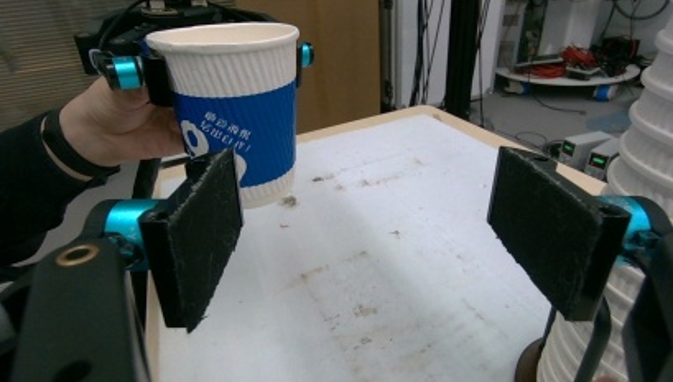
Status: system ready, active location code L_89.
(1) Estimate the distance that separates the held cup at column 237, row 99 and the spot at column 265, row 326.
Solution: 223 mm.
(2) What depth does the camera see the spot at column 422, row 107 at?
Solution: 774 mm.
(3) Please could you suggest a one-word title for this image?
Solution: Cup
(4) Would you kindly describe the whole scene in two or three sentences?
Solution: Two black gripper jaws with shiny blue fittings frame a white tabletop that has brownish marks on it. At the left, a hand and another black device are at a white and blue paper cup, while a tall ribbed white stack stands at the right. Behind the table there are cables, some equipment and a low white shelf.
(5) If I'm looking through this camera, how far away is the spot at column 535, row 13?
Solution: 2907 mm.
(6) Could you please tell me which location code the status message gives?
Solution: L_89
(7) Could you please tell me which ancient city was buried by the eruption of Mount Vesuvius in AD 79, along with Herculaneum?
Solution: Pompeii
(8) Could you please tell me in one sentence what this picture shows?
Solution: A white and blue paper cup is held up at the left, above a marked white tabletop, with black gripper jaws in the foreground.
